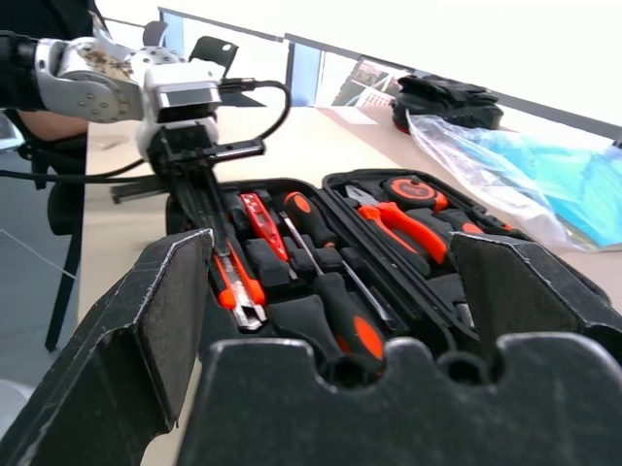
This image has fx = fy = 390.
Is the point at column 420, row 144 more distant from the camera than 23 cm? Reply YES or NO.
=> YES.
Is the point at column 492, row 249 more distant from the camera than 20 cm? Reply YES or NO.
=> NO.
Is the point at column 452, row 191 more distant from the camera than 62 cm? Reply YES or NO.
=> NO.
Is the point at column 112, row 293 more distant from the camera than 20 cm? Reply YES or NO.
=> NO.
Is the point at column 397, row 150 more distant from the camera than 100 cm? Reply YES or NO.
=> NO.
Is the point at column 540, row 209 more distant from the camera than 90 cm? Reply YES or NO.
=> NO.
